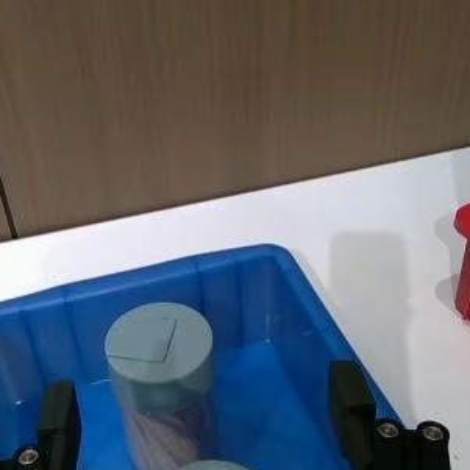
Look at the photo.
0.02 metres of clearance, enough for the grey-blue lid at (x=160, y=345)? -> No.
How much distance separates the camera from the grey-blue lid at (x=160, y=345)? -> Roughly 0.266 metres.
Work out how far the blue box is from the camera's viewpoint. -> Roughly 0.358 metres.
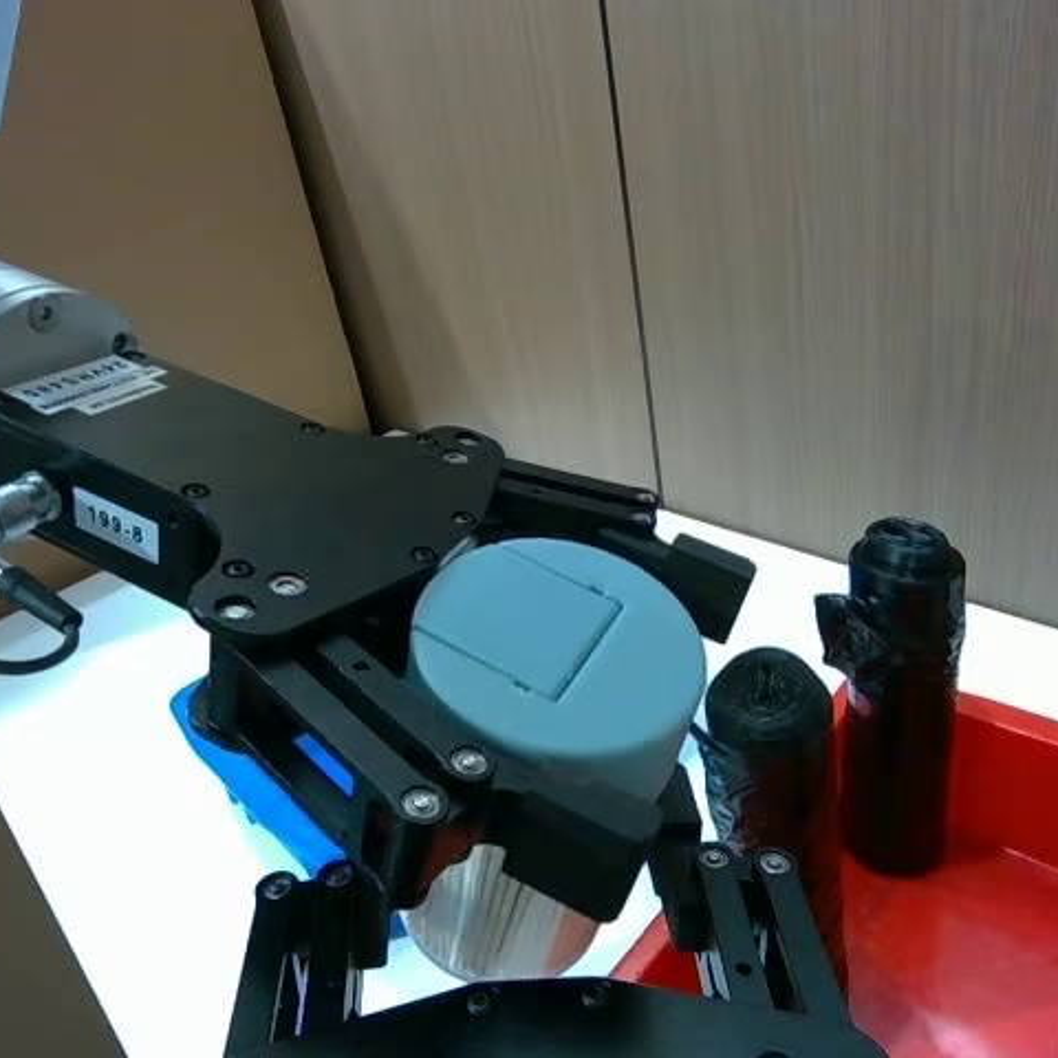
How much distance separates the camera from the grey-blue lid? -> Roughly 0.141 metres.
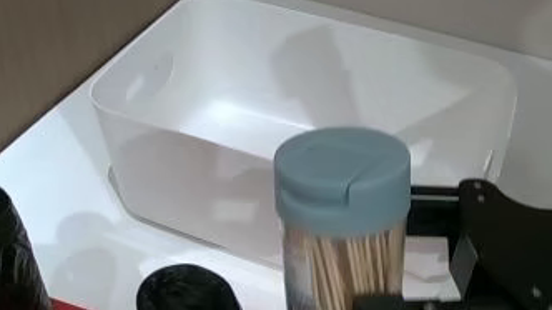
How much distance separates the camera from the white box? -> Roughly 0.628 metres.
